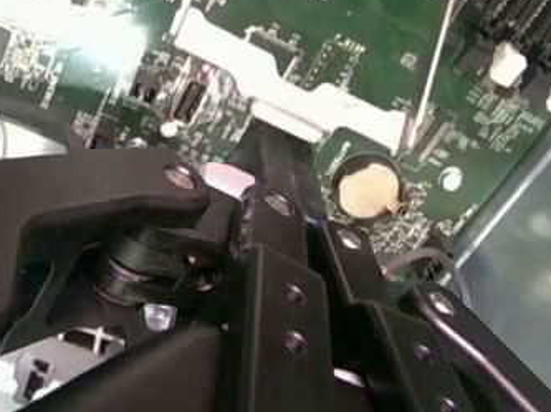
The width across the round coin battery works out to 2.1 centimetres.
